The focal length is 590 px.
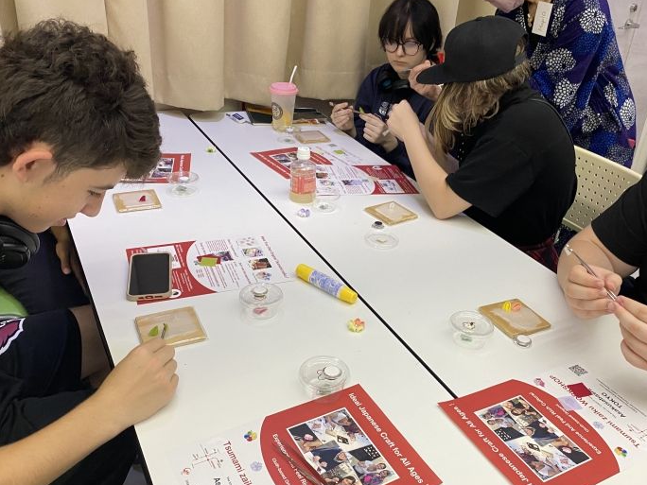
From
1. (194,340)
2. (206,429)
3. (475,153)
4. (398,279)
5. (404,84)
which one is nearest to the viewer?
(206,429)

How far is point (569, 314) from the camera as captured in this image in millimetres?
1163

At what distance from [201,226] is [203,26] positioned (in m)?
1.01

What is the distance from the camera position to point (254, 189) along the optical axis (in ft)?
5.28

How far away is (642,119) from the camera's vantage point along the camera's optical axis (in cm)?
344

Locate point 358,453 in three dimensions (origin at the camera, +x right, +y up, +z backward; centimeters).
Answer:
(5, -30, -83)

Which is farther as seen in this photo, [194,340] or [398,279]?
[398,279]

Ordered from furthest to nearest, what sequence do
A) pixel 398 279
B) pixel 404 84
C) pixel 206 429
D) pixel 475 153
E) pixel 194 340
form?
pixel 404 84 → pixel 475 153 → pixel 398 279 → pixel 194 340 → pixel 206 429

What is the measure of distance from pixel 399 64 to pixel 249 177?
0.85m

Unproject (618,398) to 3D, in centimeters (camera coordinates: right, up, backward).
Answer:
(49, -26, -95)

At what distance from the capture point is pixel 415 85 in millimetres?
2059

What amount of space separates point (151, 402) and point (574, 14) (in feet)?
6.18

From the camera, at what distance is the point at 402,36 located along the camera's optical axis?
2121 mm

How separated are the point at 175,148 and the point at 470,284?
105 centimetres

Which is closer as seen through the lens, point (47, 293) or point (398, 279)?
point (398, 279)

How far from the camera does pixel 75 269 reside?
154 cm

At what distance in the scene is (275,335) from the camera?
1062 mm

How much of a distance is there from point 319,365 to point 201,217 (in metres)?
0.60

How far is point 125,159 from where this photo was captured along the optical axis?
0.95m

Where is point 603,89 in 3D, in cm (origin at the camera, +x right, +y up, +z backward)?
(104, 57, -214)

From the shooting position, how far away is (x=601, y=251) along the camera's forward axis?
1.26m

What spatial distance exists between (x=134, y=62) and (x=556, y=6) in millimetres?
1616

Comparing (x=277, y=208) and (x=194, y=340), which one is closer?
(x=194, y=340)
